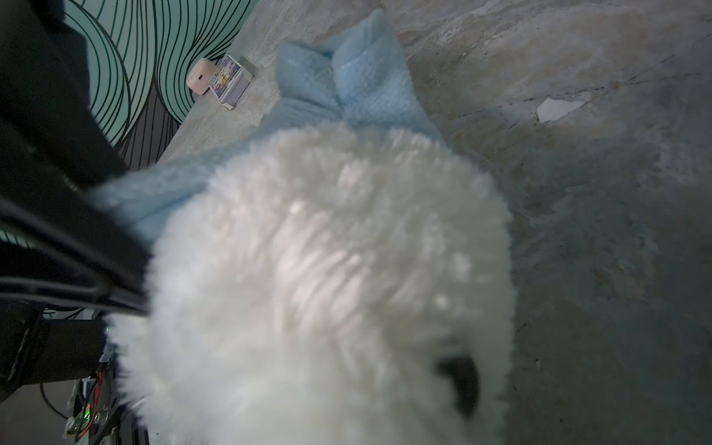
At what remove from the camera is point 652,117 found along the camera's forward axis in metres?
0.119

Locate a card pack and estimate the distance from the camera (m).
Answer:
(230, 79), 0.365 m

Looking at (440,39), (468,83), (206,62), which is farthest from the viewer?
(206,62)

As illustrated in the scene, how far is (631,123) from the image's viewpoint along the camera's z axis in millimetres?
122

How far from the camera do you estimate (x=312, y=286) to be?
45mm

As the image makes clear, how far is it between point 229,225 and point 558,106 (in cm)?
17.4

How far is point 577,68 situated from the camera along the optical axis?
0.143 metres

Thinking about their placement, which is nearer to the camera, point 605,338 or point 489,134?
point 605,338

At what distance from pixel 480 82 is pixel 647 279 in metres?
0.136

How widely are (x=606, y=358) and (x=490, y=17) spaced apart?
8.23 inches

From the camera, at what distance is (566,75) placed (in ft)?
0.474

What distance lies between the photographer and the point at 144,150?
49.8 centimetres

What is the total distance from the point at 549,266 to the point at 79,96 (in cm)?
17.6

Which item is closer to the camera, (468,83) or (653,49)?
(653,49)

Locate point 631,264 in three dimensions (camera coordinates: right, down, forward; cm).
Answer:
(11.3, 1.9, 10.7)

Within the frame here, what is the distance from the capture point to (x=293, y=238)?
0.154 ft

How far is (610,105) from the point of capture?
12.9 centimetres

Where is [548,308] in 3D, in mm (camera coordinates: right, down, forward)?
(84, 39, 117)
